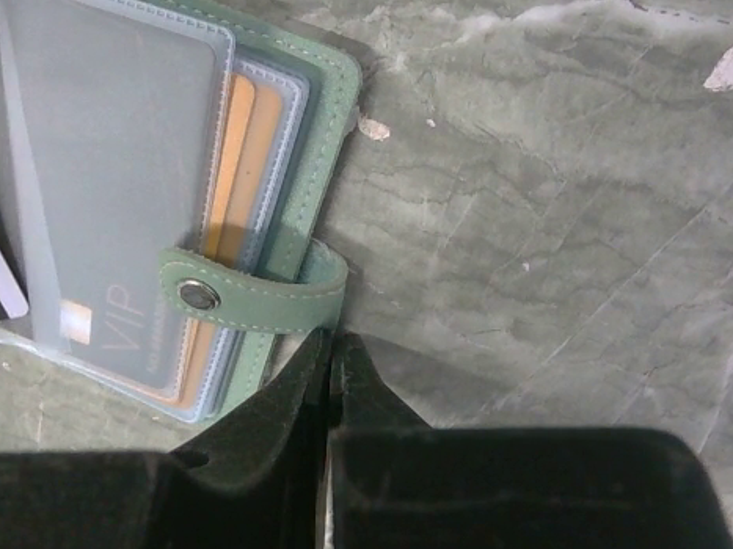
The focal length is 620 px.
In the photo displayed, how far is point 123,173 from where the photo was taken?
0.431 feet

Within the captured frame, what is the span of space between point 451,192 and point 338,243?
2.8cm

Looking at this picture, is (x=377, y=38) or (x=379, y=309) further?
(x=379, y=309)

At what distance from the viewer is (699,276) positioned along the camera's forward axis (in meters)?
0.130

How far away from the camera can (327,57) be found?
0.404ft

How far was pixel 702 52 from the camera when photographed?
11.4 cm

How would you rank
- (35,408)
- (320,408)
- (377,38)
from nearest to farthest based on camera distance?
(320,408) → (377,38) → (35,408)

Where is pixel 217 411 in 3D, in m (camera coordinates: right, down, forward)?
(-0.038, 0.035, 0.158)

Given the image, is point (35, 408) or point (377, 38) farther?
point (35, 408)

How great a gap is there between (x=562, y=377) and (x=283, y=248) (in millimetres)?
71

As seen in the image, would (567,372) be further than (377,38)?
Yes

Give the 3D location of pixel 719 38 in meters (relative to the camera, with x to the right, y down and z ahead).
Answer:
(0.065, -0.043, 0.113)

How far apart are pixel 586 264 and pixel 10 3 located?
13.2 centimetres

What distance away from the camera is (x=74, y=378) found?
173mm

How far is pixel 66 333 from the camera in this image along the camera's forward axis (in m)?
0.153

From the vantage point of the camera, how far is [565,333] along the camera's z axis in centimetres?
14.1

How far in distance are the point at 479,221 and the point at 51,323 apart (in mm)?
107

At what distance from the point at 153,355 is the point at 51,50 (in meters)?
0.072

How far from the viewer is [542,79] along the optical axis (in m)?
0.121

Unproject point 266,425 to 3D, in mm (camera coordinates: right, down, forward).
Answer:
(-14, 22, 88)

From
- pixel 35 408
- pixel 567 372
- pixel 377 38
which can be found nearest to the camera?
pixel 377 38

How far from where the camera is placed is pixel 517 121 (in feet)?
0.409
